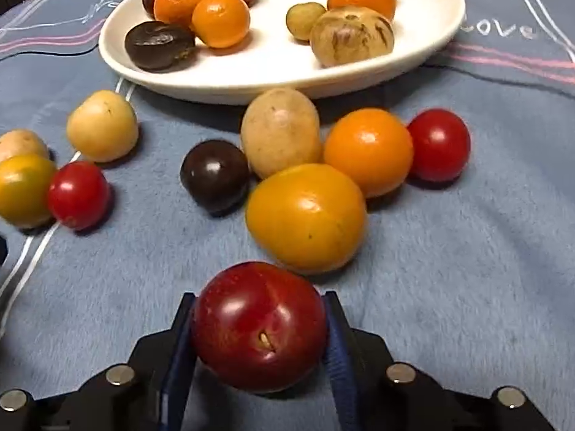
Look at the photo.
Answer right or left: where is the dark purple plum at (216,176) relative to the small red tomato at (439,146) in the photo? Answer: left
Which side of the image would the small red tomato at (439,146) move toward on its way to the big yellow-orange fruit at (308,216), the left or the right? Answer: left
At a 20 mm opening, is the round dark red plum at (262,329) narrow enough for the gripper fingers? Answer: no
